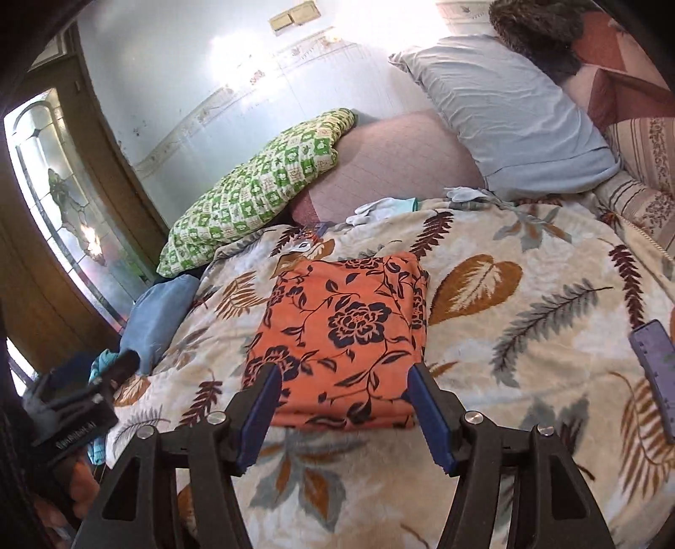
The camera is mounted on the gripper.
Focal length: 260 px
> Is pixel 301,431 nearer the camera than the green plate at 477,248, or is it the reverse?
I don't see a green plate.
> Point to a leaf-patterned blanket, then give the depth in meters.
506,262, 0.351 m
